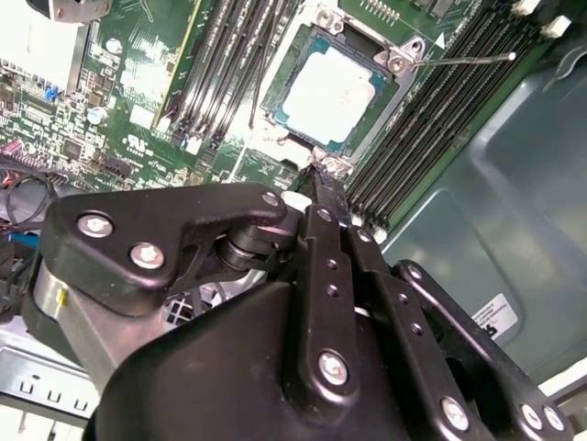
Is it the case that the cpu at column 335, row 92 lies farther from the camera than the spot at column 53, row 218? Yes
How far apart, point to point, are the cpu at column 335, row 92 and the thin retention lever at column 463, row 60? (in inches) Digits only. 2.9
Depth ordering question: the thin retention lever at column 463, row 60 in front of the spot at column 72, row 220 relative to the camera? No
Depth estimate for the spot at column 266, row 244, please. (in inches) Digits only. 4.5
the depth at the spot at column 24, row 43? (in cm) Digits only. 20.0
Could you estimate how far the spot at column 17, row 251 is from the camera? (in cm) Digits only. 22.6
